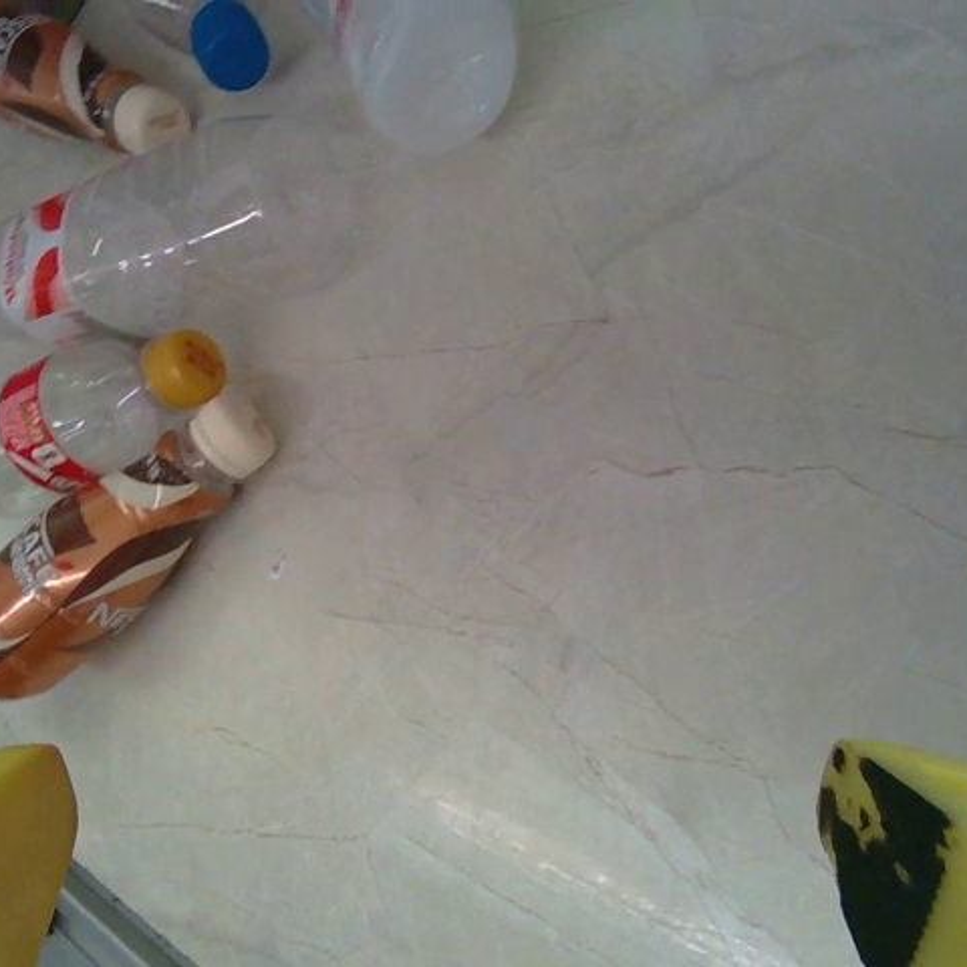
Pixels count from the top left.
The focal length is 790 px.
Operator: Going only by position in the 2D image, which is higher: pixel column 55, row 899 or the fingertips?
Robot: The fingertips.
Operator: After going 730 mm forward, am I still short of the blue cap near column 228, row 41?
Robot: No.
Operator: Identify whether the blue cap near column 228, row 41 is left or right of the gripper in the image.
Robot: Left.
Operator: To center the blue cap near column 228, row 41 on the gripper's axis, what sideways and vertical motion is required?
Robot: Left: 87 mm, up: 94 mm.
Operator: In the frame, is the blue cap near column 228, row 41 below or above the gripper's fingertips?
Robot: Above.
